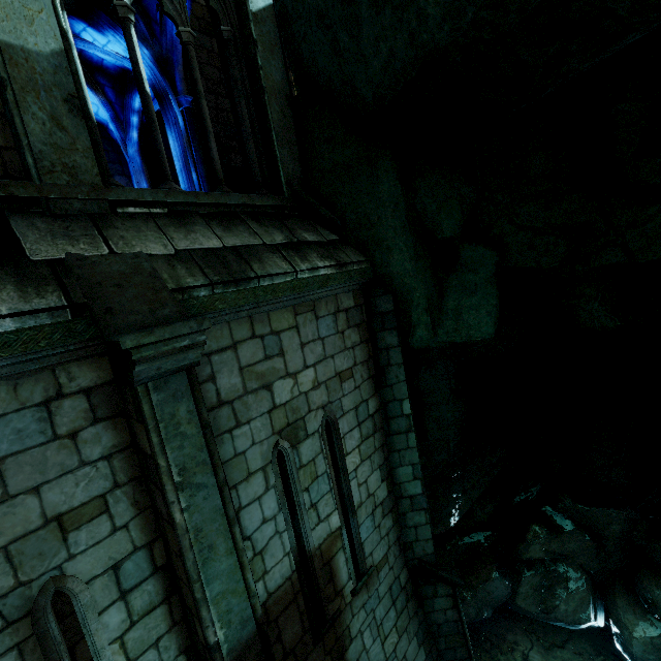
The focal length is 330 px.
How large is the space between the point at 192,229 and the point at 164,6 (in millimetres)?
3327

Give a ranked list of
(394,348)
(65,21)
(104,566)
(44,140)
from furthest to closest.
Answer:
(394,348)
(65,21)
(44,140)
(104,566)

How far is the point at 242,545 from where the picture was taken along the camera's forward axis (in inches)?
134

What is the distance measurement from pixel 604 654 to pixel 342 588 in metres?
12.7

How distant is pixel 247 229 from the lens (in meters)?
4.64

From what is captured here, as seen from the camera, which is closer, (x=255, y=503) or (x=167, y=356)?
(x=167, y=356)

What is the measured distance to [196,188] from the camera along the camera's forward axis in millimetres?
7438

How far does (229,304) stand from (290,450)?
2.23 m

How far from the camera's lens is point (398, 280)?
566 centimetres

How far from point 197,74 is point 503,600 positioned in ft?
58.5

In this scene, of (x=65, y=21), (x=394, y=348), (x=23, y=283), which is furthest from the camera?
(x=394, y=348)

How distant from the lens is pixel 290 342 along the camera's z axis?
4.70 meters

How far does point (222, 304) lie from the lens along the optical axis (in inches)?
147

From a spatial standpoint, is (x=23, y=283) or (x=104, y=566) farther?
(x=104, y=566)

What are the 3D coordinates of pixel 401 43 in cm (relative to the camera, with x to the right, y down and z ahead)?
(72, -291, 336)

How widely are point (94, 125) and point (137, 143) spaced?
6633 millimetres

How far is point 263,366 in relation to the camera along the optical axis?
4352 mm

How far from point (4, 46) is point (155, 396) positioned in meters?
3.57

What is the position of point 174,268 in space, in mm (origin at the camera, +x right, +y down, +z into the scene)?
(-1675, -669, 3537)

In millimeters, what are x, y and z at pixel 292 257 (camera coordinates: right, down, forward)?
(-536, -1035, 4699)

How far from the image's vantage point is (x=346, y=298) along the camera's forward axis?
5602 millimetres

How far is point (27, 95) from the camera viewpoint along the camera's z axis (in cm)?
319
